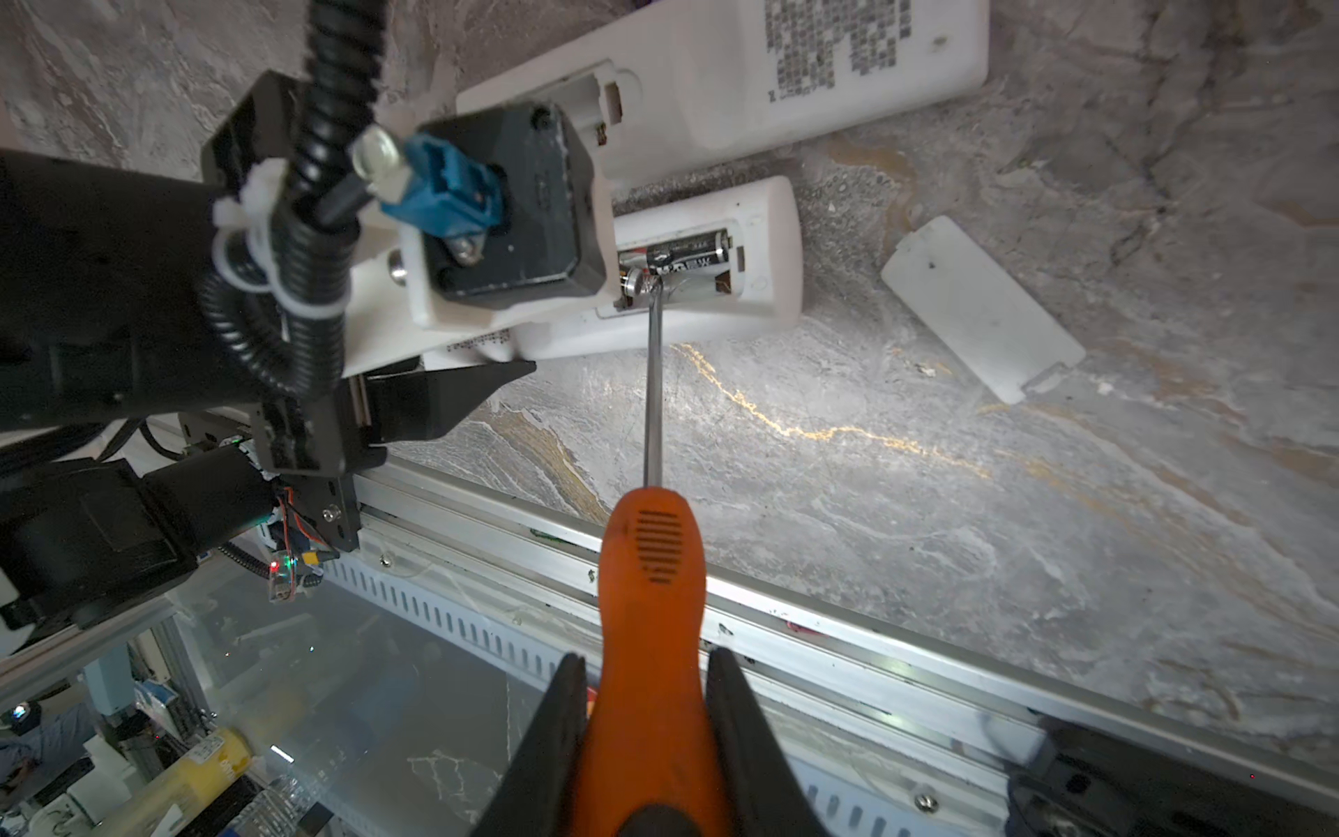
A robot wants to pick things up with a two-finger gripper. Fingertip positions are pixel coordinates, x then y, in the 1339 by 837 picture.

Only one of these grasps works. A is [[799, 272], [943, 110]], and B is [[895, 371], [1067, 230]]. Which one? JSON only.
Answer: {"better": "B", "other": "misses"}

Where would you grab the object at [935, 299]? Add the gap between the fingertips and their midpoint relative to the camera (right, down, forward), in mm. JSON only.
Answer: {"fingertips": [[909, 360], [1046, 248]], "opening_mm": 47, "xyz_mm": [111, -32, 155]}

